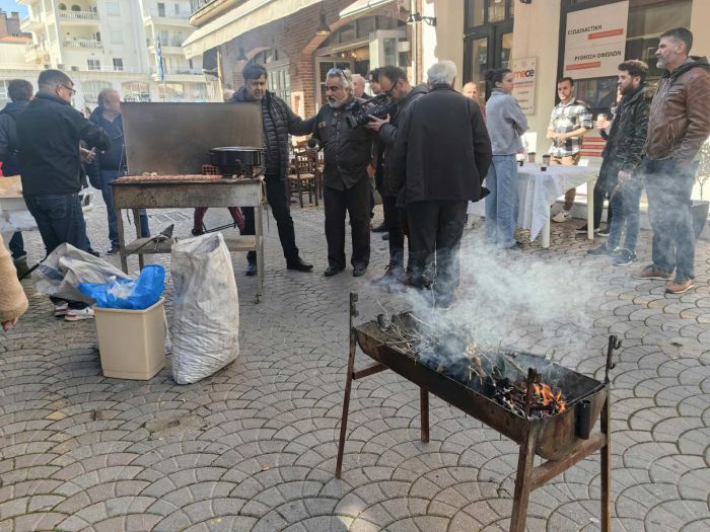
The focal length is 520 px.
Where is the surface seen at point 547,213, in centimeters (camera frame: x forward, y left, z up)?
(632, -234, 64)

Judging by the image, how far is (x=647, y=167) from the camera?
495cm

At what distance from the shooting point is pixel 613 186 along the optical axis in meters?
6.25

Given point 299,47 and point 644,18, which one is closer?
point 644,18

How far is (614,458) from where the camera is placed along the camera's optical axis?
262 cm

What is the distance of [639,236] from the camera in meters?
6.86

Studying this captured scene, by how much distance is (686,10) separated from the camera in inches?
269

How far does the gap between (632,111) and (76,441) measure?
5.99 metres

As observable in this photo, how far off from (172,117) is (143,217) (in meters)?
1.90

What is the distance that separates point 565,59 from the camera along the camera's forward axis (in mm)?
8188

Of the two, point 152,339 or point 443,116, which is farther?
point 443,116

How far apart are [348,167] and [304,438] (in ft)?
10.6

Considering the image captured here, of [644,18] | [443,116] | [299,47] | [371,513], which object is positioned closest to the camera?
[371,513]

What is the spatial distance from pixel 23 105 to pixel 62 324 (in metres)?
3.05

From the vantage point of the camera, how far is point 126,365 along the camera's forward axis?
11.8ft

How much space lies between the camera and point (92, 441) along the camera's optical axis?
9.50ft

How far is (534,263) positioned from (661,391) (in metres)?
2.87

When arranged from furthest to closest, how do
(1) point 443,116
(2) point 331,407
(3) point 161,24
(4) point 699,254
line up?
(3) point 161,24
(4) point 699,254
(1) point 443,116
(2) point 331,407

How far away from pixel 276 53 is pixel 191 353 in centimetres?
1512

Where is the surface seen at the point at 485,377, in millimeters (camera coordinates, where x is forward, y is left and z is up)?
(2160, -542, -464)

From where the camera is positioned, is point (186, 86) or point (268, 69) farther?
point (186, 86)

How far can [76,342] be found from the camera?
4.25m

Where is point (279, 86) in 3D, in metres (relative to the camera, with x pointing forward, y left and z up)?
(16.80, 2.44, 5.81)
